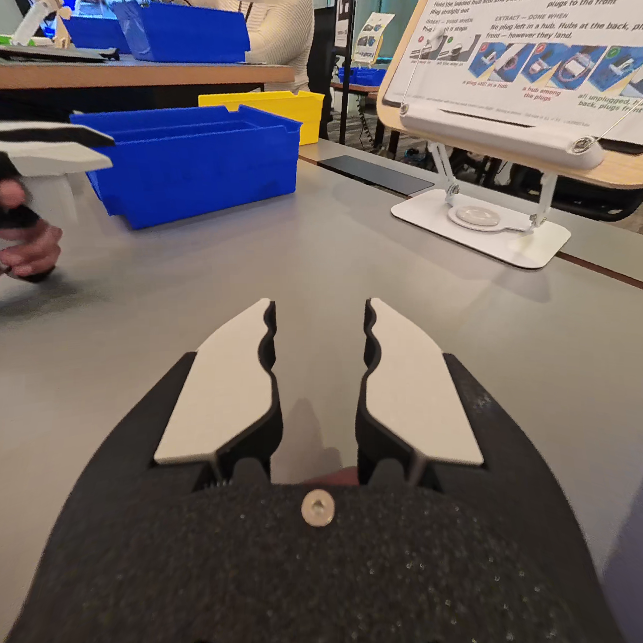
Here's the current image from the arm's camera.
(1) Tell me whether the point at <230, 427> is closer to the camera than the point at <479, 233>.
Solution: Yes.
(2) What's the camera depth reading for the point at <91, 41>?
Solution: I'd estimate 110.8 centimetres.
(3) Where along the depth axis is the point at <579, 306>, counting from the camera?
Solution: Looks like 28.2 centimetres.
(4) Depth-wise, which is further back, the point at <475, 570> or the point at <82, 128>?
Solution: The point at <82, 128> is farther.
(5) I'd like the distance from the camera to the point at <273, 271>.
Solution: 31.2 centimetres.
